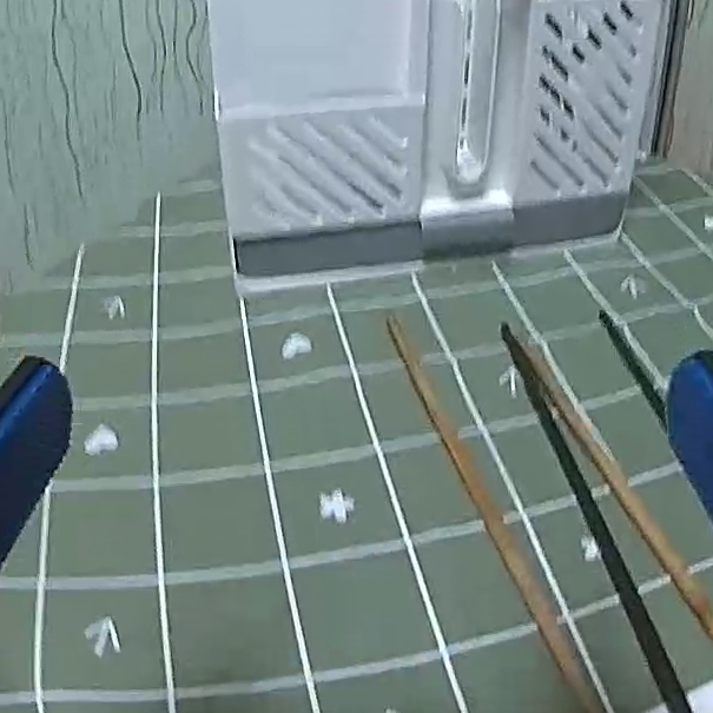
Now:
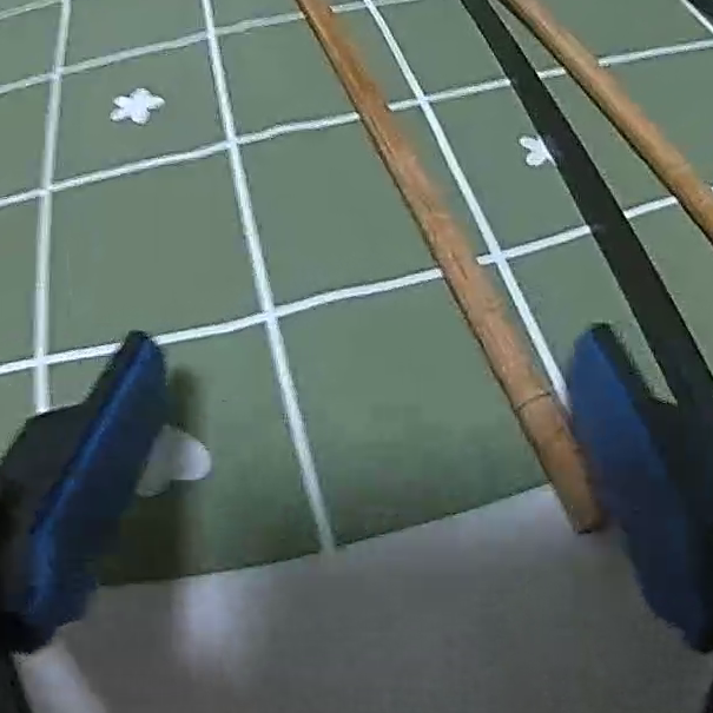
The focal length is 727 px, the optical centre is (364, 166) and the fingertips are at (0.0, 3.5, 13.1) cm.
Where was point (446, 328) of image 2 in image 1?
[539, 656]
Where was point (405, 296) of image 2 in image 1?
[517, 639]
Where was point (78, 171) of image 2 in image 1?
[304, 552]
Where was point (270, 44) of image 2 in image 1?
[420, 462]
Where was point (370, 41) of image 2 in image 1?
[486, 463]
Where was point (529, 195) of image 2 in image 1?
[586, 577]
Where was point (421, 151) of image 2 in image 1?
[523, 550]
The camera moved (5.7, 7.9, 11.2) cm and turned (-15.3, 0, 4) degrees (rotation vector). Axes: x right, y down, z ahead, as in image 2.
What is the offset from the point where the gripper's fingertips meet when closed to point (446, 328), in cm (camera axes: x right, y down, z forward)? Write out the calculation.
Same point in image 1: (539, 656)
Lens distortion: too large to triangulate
Estimated depth ~ 13.9 cm
Right of the camera = (x - centre x) * depth / focal length = (446 - 364) * 13.9 / 727 = 1.6 cm
Down from the camera = (y - centre y) * depth / focal length = (328 - 166) * 13.9 / 727 = 3.1 cm
From the fingertips = (right, down, depth) - fingertips = (1.6, 3.1, 13.9) - (0.0, 3.5, 13.1) = (1.6, -0.4, 0.8) cm
Would closing now pinch that exact spot? maybe
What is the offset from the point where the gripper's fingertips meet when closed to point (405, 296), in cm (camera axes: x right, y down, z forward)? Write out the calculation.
Same point in image 1: (517, 639)
Lens distortion: too large to triangulate
Estimated depth ~ 14.5 cm
Right of the camera = (x - centre x) * depth / focal length = (405 - 364) * 14.5 / 727 = 0.8 cm
Down from the camera = (y - centre y) * depth / focal length = (296 - 166) * 14.5 / 727 = 2.6 cm
From the fingertips = (right, down, depth) - fingertips = (0.8, 2.6, 14.5) - (0.0, 3.5, 13.1) = (0.8, -0.9, 1.4) cm
Would closing now pinch that exact spot? no
